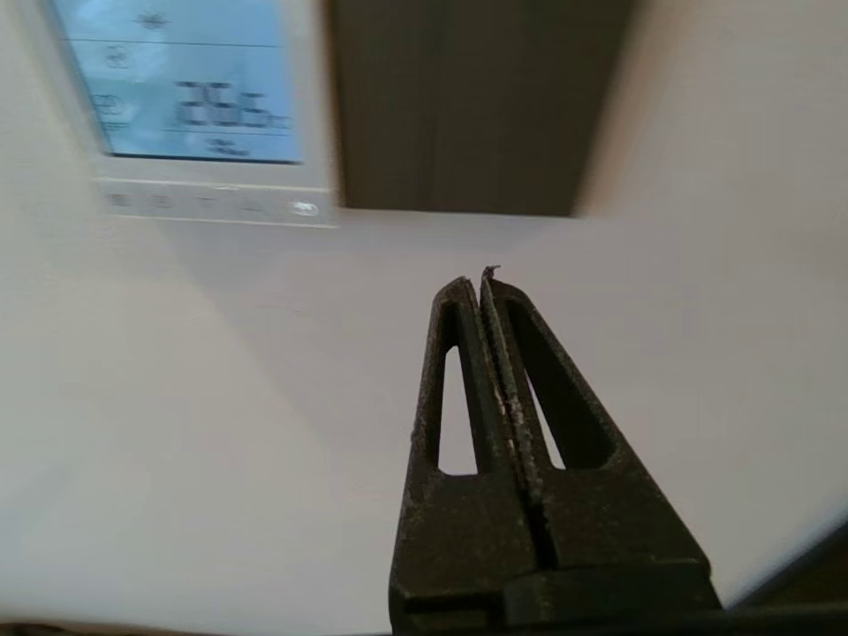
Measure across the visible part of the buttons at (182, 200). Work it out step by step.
True size ≈ 8.1 cm
Edge pixels: (100, 197), (331, 208)
Size in pixels = √((331 − 100)² + (208 − 197)²) = 231 px
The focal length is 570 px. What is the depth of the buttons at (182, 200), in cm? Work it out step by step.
Depth = focal length × true size ÷ size in pixels = 570 × 8.1 ÷ 231 = 20.0 cm
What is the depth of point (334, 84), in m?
0.17
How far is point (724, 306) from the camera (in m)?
0.24
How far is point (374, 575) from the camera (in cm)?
42.3
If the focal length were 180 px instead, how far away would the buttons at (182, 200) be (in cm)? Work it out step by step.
Depth = focal length × true size ÷ size in pixels = 180 × 8.1 ÷ 231 = 6.3 cm
